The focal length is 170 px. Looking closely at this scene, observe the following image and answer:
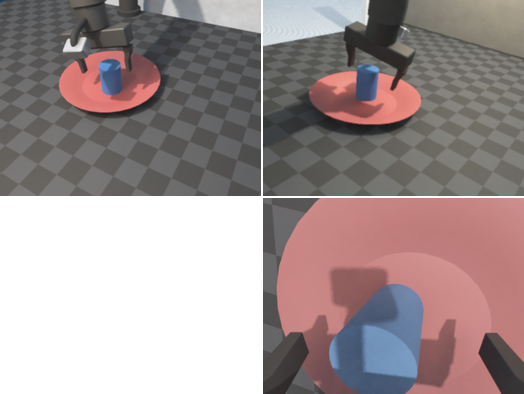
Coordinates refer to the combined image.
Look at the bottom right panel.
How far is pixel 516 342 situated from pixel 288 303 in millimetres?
196

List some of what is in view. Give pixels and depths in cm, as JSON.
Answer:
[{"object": "plate", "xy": [419, 255], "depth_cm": 12.8}, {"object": "cylinder", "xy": [380, 343], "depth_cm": 8.0}]

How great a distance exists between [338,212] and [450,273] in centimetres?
9.3

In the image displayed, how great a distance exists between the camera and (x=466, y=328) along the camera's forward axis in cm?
14.1

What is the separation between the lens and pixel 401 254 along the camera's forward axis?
0.428 ft

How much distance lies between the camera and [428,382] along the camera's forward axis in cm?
17.1

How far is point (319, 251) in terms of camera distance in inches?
5.19

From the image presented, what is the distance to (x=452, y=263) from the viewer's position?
12.5 cm

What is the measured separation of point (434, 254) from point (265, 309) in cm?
19.4

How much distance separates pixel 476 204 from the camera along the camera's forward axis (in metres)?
0.10

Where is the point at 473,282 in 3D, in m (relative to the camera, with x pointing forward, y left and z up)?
(0.126, -0.061, 0.011)

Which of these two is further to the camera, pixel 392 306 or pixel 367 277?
pixel 367 277

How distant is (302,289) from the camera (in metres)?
0.15

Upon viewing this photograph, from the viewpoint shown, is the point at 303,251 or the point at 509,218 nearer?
the point at 509,218

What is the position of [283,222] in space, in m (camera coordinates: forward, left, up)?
(0.146, 0.097, 0.065)

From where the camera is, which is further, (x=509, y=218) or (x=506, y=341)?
(x=506, y=341)

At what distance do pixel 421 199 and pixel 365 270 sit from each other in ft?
0.22

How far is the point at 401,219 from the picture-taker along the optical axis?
0.11 m
